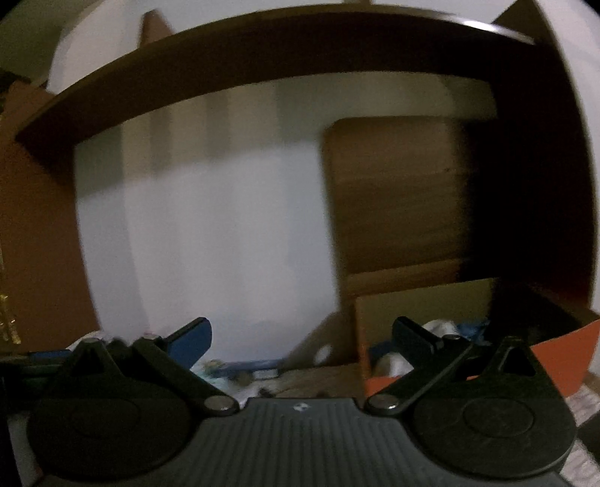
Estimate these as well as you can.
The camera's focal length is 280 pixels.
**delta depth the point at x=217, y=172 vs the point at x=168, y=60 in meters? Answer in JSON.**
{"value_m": 0.127}

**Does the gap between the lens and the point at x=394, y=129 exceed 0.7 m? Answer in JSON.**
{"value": false}

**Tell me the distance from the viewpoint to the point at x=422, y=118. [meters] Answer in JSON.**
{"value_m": 0.349}

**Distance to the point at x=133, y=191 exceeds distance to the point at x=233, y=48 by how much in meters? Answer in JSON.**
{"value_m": 0.122}

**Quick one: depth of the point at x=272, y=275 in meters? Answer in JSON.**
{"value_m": 0.394}

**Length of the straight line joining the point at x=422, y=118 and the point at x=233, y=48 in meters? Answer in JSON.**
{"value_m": 0.278}

